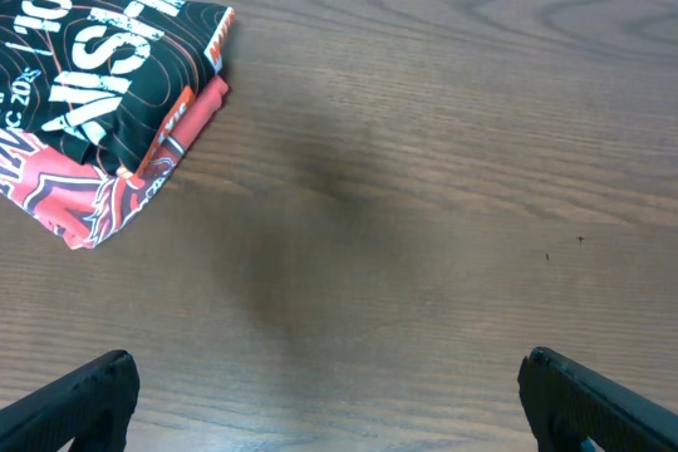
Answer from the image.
Please estimate how far the black fabric at pixel 72,70 lies ahead of the gripper tips along its pointing axis. Answer in centimetres. A rough figure will do. Leave out the unit.
23
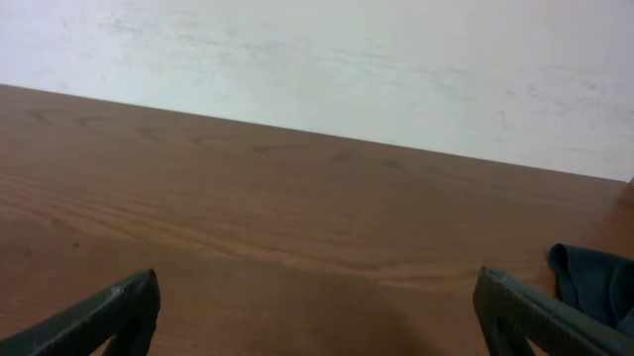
Please estimate how far the navy garment at pixel 595,273 lies ahead of the gripper tips along its pointing axis. Answer in centimetres. A rough figure will do. Leave out the unit.
19
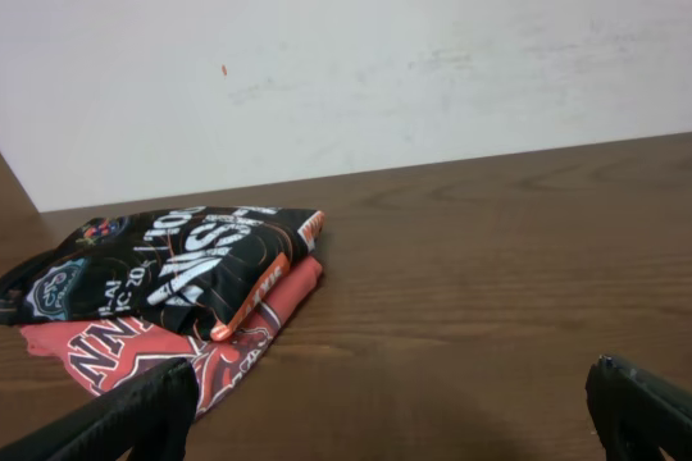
Please estimate how far the black fabric at pixel 167,266 lies ahead of the gripper tips along its pointing axis. Answer in centimetres. A rough figure will do. Leave out the unit.
20
